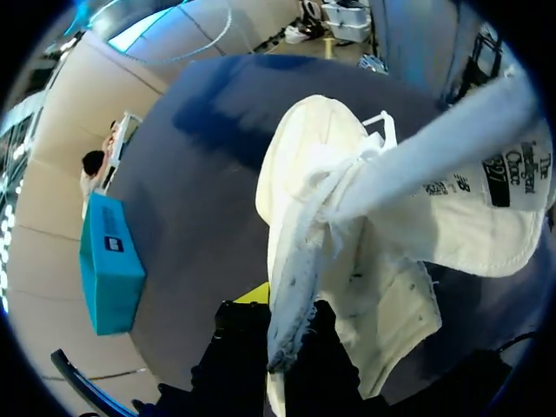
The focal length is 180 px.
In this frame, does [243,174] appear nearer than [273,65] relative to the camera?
Yes

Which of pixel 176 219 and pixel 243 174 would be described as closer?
pixel 243 174

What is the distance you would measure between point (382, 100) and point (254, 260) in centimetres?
32.1

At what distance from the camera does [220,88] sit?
0.388 m

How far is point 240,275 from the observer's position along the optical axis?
0.251 meters

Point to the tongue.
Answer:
[452, 166]

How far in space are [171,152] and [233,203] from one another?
0.898ft

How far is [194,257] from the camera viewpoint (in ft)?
0.960

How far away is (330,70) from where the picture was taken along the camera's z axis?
26.9 cm

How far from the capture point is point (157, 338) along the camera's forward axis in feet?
1.000

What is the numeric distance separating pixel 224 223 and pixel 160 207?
8.29 inches

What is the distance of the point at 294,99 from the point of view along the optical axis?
0.283 meters

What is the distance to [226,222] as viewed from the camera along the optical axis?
0.279m

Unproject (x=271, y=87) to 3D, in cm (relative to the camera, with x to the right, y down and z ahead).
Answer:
(-1.0, -25.8, 31.4)

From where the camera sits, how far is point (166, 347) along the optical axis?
0.288m

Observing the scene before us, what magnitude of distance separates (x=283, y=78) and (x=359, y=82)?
15.5cm

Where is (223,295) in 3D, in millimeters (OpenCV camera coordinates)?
(-81, 127, 255)

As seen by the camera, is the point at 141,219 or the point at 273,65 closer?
the point at 273,65
